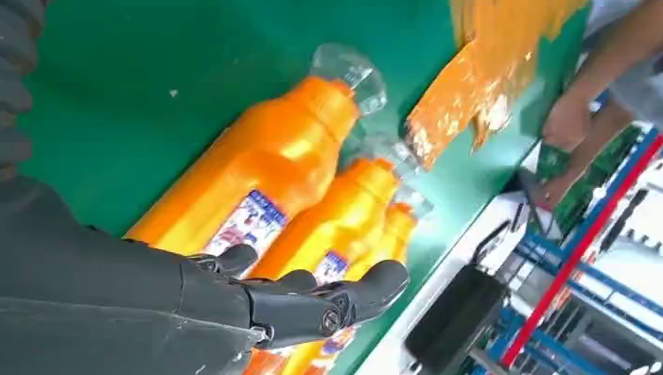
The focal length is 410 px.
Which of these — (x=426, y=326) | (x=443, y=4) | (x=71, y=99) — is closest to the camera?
(x=71, y=99)

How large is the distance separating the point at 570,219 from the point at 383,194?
103.59 inches

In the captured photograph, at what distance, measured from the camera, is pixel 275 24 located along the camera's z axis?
0.272 m

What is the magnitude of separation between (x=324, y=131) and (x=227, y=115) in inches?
2.75

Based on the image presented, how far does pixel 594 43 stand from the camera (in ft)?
2.470

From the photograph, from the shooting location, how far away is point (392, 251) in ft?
1.483

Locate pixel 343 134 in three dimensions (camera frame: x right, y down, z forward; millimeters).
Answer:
(8, -37, 286)

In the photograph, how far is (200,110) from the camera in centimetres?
26.2

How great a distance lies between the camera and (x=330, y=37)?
1.030 ft

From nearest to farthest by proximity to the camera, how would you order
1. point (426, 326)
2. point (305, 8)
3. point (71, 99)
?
point (71, 99), point (305, 8), point (426, 326)

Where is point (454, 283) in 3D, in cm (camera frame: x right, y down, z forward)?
(28.7, 22.6, 98.4)

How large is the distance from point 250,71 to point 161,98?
0.065 metres

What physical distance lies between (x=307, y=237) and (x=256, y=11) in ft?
0.588

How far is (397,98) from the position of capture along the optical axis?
0.421m

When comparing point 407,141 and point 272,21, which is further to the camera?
point 407,141

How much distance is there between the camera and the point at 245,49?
26.4 cm

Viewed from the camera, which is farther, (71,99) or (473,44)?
(473,44)

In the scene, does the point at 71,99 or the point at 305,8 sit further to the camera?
the point at 305,8

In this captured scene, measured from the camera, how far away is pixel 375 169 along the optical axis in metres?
0.377

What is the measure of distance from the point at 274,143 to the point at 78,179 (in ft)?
0.380

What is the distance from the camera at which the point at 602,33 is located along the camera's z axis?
2.402ft

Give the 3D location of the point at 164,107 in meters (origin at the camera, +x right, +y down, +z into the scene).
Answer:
(-0.102, -0.049, 0.243)

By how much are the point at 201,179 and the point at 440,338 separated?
0.857 m
